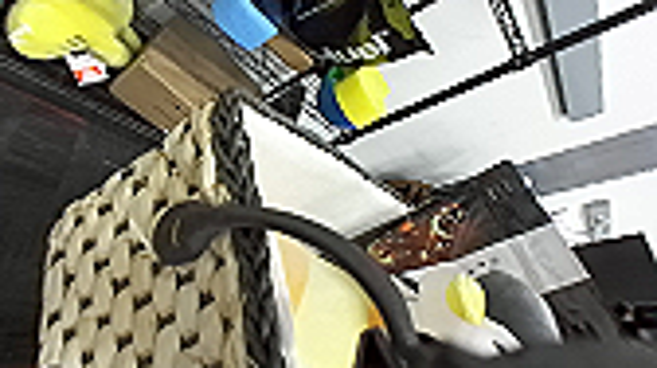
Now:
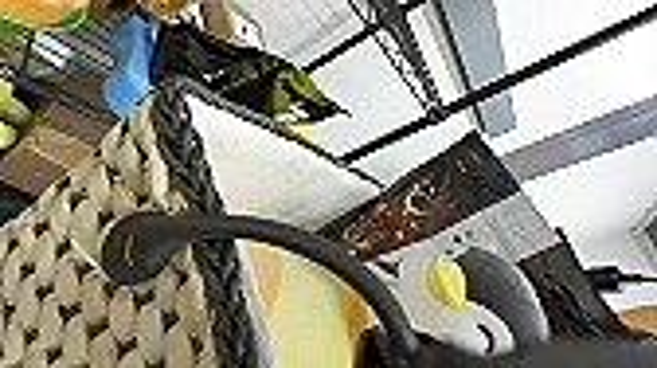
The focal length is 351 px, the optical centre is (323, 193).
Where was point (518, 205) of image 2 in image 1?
[547, 237]
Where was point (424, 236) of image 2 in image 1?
[448, 259]
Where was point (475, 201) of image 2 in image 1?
[503, 229]
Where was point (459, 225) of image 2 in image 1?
[483, 252]
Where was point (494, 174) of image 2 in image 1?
[525, 204]
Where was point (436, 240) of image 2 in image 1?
[460, 263]
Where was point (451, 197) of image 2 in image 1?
[479, 223]
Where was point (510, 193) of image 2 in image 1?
[539, 225]
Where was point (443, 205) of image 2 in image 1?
[471, 230]
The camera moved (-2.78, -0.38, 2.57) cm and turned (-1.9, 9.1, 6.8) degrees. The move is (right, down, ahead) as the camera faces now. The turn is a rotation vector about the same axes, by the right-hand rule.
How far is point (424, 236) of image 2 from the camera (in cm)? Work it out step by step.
Match in image 1: (448, 259)
Lens distortion: small
Corrected for the turn = (448, 259) rotated by (1.9, -9.1, -6.8) degrees = (394, 233)
Disparity in x = 394 − 424 = -30 px
Pixels from centre = 394 − 323 = 71 px
Depth = (focal length × move right − pixels from centre × move ahead) / disparity = (351 × (-2.78) − 71 × 2.57) / (-30) = (-975.78 − 182.47) / (-30) = -1158.25 / (-30) = 38.6 cm
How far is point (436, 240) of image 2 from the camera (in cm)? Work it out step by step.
Match in image 1: (460, 263)
Lens distortion: small
Corrected for the turn = (460, 263) rotated by (1.9, -9.1, -6.8) degrees = (405, 235)
Disparity in x = 405 − 436 = -31 px
Pixels from centre = 405 − 323 = 82 px
Depth = (focal length × move right − pixels from centre × move ahead) / disparity = (351 × (-2.78) − 82 × 2.57) / (-31) = (-975.78 − 210.74) / (-31) = -1186.52 / (-31) = 38.3 cm
